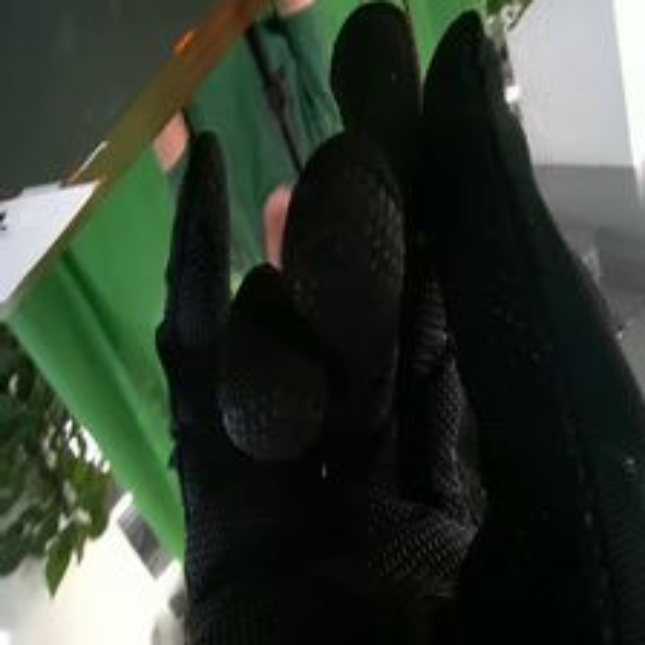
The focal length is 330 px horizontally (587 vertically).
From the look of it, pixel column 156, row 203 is 1.00 meters from the camera.
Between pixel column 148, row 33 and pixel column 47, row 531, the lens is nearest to pixel column 148, row 33.
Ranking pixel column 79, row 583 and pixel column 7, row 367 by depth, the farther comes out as pixel column 79, row 583.
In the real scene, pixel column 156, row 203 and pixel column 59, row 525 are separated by 1.93 meters, point to point.
